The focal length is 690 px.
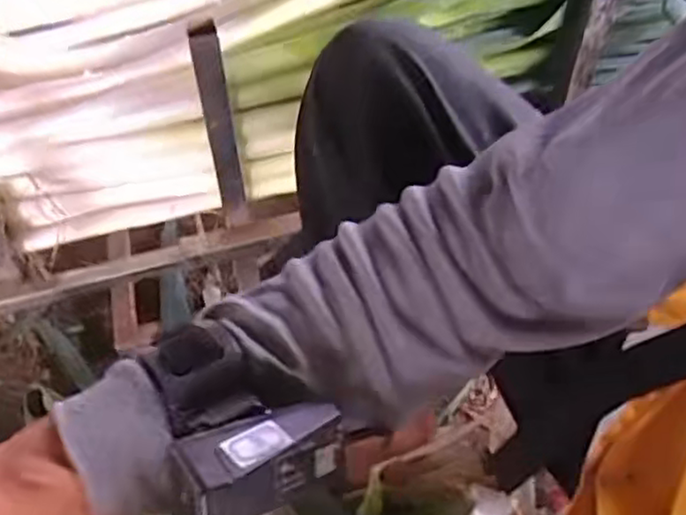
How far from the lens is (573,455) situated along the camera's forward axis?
51.8cm

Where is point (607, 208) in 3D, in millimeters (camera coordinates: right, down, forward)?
(109, -21, 287)

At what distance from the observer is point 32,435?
25.9 cm

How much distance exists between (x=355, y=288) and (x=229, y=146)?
377 mm

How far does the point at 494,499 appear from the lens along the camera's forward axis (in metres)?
0.643

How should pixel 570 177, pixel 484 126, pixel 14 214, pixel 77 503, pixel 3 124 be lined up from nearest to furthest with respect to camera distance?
pixel 77 503
pixel 570 177
pixel 484 126
pixel 3 124
pixel 14 214

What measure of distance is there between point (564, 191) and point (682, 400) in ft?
0.612

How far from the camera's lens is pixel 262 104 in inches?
25.33

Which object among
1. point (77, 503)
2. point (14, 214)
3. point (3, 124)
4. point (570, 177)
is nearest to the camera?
point (77, 503)

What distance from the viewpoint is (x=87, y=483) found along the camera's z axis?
258 mm

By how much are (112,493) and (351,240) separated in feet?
0.485

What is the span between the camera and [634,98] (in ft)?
0.943

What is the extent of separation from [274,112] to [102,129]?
0.160 m

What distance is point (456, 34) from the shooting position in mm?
635

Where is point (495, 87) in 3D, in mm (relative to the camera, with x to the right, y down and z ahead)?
(113, -127, 509)

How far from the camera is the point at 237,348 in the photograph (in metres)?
0.294

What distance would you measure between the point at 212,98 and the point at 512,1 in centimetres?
28.3

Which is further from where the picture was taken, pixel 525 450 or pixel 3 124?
pixel 3 124

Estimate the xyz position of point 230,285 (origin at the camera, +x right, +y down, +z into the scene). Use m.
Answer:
(-0.150, 0.036, 0.927)

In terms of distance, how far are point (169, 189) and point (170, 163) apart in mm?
35

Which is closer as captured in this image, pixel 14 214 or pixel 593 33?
pixel 593 33

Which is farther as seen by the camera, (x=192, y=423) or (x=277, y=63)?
(x=277, y=63)

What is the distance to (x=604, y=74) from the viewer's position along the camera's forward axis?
0.700 meters
